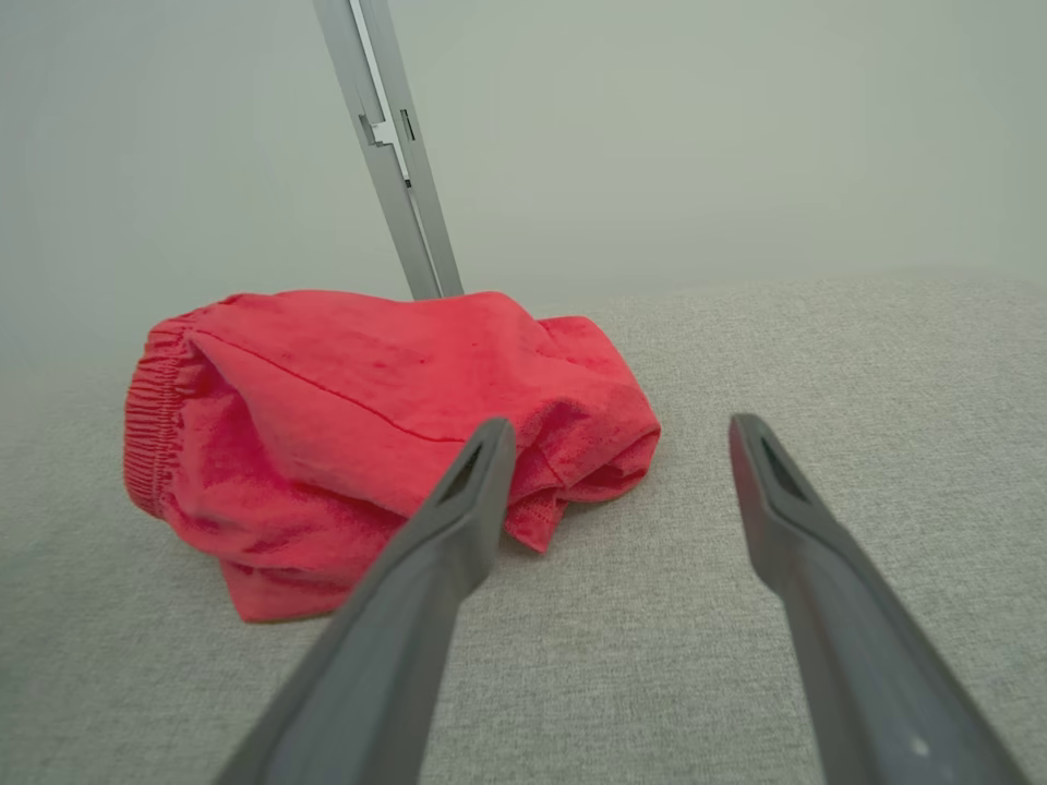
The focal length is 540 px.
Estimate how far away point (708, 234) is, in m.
0.744
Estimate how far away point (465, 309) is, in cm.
26.6
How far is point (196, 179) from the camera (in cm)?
67.0
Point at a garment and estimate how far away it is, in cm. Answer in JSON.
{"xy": [362, 403], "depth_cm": 20.4}
